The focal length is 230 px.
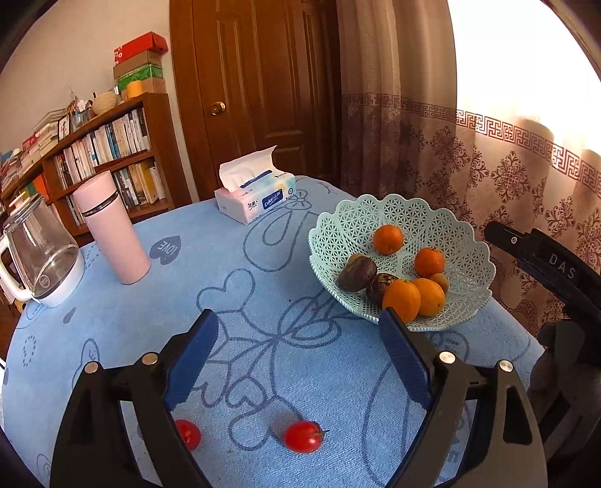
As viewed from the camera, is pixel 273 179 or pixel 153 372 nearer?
pixel 153 372

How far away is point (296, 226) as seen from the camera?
1.174 feet

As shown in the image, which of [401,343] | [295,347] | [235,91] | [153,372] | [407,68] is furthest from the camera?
[235,91]

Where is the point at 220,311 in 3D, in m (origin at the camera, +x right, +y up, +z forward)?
(-0.086, -0.071, 0.240)

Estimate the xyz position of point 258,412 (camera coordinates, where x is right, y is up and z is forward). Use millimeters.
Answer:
(-33, -136, 153)

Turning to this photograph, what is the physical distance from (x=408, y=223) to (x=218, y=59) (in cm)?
112.8

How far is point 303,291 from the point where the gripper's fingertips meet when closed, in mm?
128

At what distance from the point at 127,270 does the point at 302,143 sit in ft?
3.48

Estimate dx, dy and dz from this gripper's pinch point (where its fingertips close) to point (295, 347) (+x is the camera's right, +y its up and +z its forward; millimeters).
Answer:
(-3, -59, 72)

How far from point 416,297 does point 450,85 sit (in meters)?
0.76

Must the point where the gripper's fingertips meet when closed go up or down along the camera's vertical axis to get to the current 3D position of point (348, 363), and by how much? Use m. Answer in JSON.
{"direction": "down", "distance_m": 0.069}

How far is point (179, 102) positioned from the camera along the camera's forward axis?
87.0 centimetres

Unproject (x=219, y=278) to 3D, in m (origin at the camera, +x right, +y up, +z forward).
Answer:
(-0.100, -0.039, 0.279)

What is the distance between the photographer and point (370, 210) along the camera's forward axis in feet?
1.03

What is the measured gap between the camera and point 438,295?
0.19 m

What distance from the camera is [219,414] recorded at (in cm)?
15.0

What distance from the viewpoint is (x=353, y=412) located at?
14.7cm

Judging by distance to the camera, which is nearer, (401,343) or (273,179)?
(401,343)

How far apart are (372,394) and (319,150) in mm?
1184

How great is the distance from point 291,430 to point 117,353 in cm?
21.5

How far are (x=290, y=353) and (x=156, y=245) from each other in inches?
12.07

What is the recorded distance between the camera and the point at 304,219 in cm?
37.2

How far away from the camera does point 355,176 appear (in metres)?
0.94

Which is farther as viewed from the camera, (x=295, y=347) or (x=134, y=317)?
(x=134, y=317)

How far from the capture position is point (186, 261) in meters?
0.31

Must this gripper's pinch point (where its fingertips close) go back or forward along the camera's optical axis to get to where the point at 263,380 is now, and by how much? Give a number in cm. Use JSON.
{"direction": "forward", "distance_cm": 4.7}

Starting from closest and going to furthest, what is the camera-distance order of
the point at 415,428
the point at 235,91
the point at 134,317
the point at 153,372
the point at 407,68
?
1. the point at 153,372
2. the point at 415,428
3. the point at 134,317
4. the point at 407,68
5. the point at 235,91
